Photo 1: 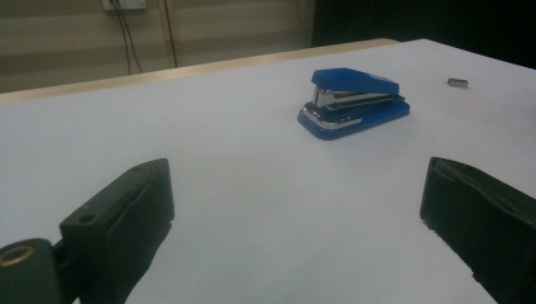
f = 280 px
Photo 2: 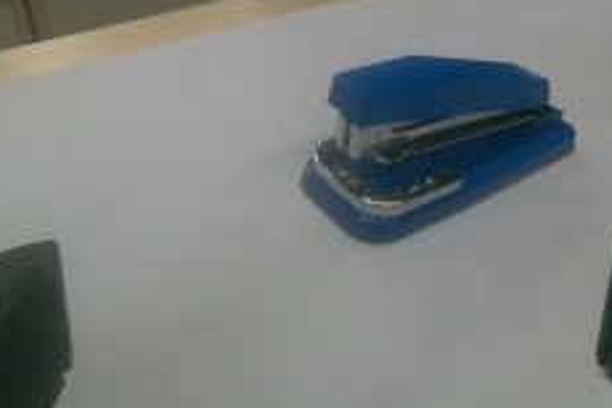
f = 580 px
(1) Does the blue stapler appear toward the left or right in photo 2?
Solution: right
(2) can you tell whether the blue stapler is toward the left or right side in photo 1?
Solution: right
